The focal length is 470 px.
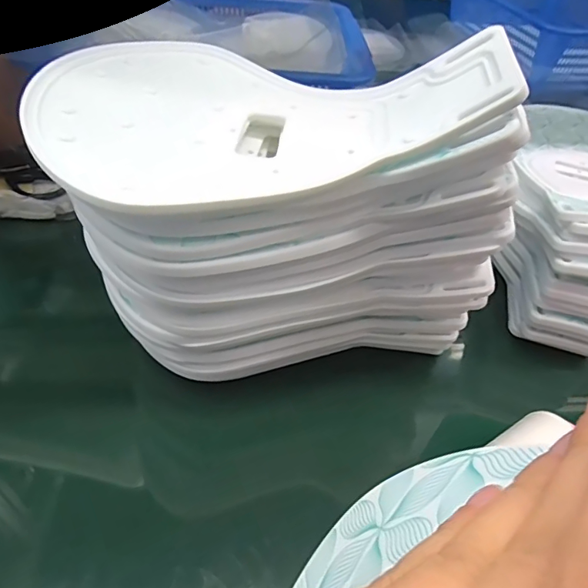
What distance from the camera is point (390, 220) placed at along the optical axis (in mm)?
263

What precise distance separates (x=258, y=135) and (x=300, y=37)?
0.366 metres

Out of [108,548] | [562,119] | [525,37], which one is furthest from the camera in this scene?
[108,548]

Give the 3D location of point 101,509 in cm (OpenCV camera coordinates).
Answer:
(-43.8, 49.0, 106.8)

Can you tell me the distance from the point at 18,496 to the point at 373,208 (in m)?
0.996

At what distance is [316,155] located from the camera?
0.837 feet

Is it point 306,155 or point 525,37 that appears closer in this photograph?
point 306,155

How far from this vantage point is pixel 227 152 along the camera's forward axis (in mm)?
256

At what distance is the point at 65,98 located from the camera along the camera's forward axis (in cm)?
25.5

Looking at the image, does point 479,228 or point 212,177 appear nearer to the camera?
point 212,177

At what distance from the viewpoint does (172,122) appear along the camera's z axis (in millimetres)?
268

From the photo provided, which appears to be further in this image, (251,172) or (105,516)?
(105,516)

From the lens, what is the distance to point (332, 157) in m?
0.252

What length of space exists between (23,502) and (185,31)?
930 mm

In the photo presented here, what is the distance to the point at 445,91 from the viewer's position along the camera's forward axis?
24.4 cm

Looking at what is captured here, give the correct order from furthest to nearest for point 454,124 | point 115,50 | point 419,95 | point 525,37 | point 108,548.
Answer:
point 108,548
point 525,37
point 115,50
point 419,95
point 454,124

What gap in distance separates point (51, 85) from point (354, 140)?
0.168m

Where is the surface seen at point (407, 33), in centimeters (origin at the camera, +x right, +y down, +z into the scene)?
(22.9, -52.5, 94.4)

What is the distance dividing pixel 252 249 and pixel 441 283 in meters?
0.132

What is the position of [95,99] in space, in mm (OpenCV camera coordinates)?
(-111, -109, 262)

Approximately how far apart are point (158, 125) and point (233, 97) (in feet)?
0.181

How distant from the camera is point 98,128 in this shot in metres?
0.247

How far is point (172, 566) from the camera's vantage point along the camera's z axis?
111.4cm
